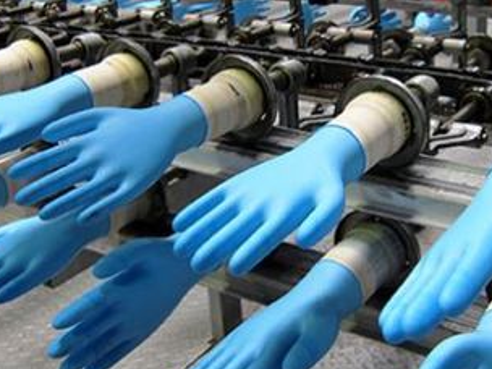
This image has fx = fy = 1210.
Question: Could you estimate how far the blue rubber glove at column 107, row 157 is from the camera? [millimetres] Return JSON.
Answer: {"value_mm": 1173}

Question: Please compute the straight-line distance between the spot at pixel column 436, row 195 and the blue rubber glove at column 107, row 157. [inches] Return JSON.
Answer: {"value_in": 13.3}

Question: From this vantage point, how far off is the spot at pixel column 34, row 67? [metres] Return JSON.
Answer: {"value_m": 1.570}

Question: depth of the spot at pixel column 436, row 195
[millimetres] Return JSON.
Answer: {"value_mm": 1252}

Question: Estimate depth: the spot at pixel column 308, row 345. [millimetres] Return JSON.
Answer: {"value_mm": 1110}

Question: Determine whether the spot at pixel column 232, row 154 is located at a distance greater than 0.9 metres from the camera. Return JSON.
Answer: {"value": true}

